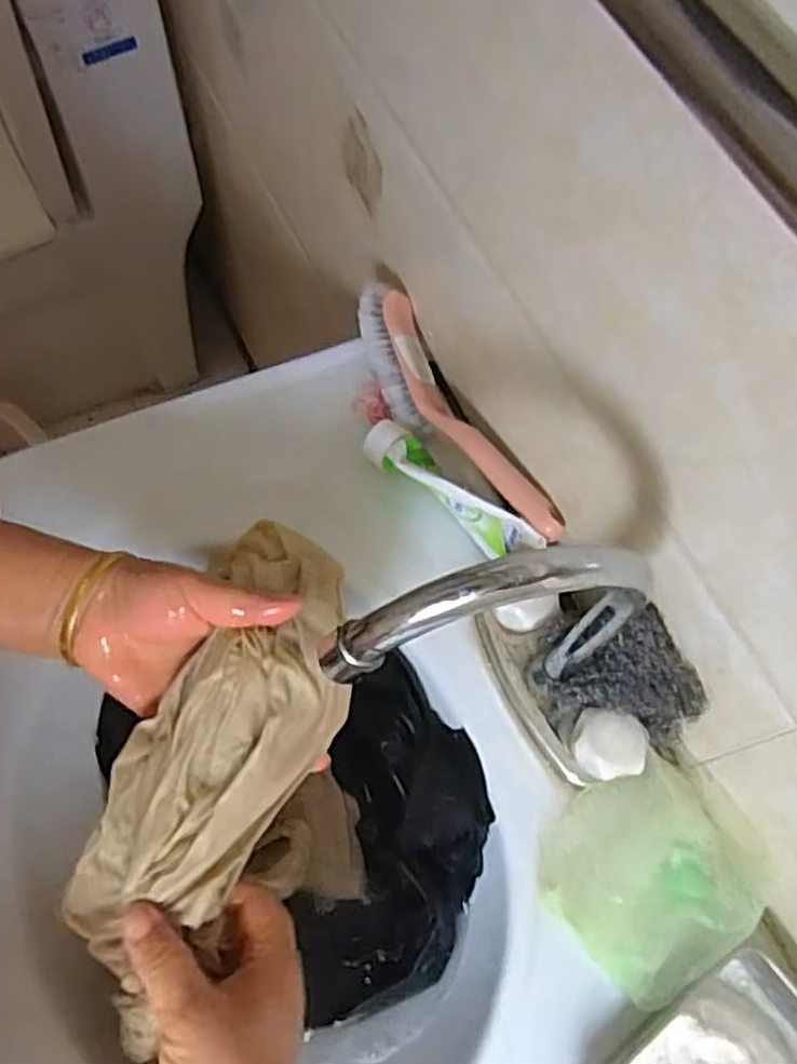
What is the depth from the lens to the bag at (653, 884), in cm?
44.9
